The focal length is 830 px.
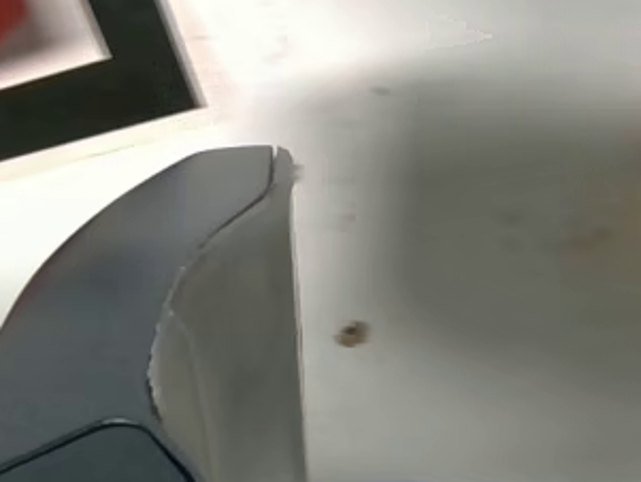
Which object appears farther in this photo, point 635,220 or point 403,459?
point 403,459

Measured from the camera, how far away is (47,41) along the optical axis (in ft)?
0.640

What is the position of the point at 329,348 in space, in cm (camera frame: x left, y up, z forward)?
(-0.2, -3.1, 24.4)

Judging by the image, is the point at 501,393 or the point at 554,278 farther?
the point at 501,393

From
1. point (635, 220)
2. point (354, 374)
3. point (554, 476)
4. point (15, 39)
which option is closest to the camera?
point (15, 39)

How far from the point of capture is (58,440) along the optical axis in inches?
2.87

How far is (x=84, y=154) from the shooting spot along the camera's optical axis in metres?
0.211

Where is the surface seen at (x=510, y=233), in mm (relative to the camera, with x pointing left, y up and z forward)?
(-49, 2, 220)

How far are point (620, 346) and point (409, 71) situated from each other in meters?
0.104

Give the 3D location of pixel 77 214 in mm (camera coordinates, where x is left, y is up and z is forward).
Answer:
(66, 7, 221)

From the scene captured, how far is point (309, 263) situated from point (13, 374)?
150mm

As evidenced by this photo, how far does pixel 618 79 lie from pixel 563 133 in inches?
0.69

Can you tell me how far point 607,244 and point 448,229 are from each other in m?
0.042

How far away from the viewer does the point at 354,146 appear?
208 millimetres

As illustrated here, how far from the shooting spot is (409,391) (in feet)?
0.826

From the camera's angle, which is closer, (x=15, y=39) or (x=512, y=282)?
(x=15, y=39)

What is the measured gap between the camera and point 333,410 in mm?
257

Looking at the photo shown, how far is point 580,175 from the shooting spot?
0.692ft

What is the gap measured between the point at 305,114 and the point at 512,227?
0.204 ft

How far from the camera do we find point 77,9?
0.625 feet

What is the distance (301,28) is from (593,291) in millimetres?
108

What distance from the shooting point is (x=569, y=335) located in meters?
0.239

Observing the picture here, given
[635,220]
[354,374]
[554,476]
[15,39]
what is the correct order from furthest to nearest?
1. [554,476]
2. [354,374]
3. [635,220]
4. [15,39]
